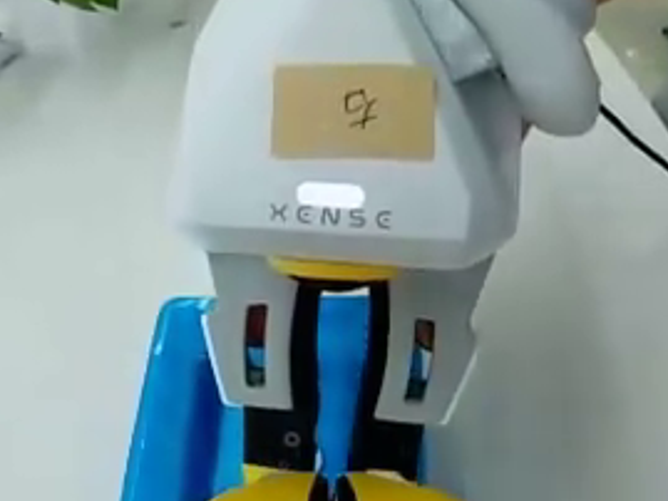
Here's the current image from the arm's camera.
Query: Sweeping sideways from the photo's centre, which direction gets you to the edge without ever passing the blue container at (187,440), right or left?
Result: right
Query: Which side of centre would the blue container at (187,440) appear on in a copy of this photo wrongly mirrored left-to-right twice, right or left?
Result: left
